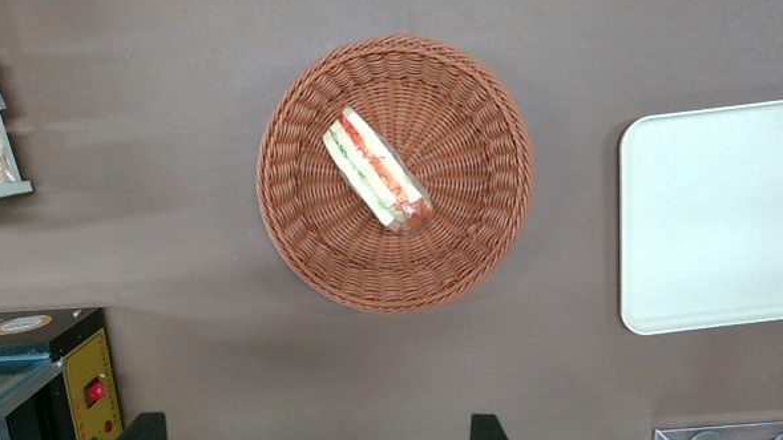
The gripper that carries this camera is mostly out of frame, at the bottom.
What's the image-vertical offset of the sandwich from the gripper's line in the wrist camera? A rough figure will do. The vertical component of the sandwich's offset from the gripper axis, in the wrist image, is 76 mm up.
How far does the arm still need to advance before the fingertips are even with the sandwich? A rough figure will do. The axial distance from the jaws to the sandwich is 353 mm.
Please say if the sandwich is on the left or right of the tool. Measured against the claw, the sandwich lies right.
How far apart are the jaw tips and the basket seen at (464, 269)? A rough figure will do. The basket lies roughly 440 mm from the fingertips.
